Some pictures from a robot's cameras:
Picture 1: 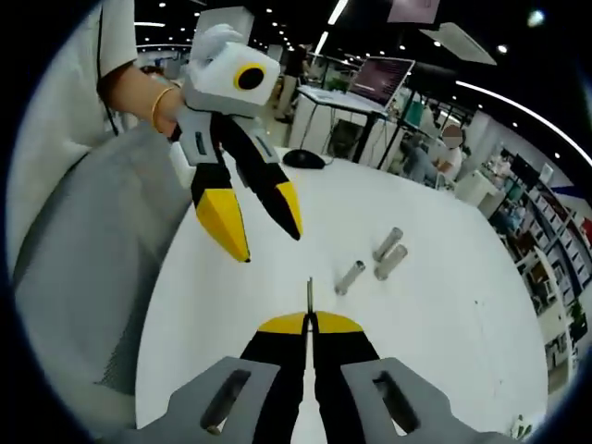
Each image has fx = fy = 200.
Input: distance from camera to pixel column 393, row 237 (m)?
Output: 0.28
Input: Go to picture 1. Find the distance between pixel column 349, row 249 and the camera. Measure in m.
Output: 0.32
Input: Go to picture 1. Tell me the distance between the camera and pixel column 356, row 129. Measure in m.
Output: 2.29
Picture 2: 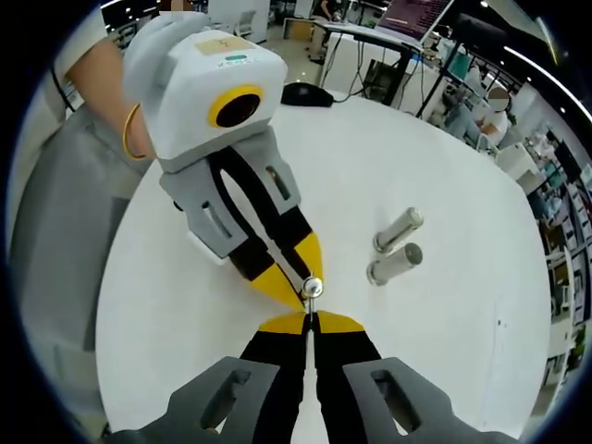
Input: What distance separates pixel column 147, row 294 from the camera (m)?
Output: 0.15
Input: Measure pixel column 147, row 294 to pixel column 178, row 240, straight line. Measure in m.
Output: 0.07
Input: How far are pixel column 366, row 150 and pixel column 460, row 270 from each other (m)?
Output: 0.23
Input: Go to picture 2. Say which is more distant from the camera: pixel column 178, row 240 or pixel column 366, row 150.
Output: pixel column 366, row 150
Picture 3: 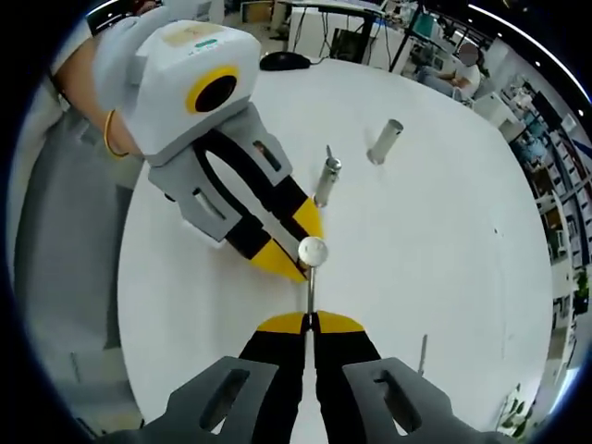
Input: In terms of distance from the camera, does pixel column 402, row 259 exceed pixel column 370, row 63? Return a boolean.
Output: False
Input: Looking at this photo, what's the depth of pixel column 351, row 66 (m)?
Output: 0.37
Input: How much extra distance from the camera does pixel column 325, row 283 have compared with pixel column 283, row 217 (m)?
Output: 0.04
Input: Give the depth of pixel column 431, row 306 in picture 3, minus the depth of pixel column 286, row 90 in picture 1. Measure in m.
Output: -2.84
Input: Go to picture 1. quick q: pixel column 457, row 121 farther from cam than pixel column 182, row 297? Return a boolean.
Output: True
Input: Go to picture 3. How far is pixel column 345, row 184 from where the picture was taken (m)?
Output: 0.22
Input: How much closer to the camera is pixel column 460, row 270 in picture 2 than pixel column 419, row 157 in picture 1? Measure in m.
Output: 1.71
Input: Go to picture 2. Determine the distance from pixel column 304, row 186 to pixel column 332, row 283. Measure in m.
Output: 0.12
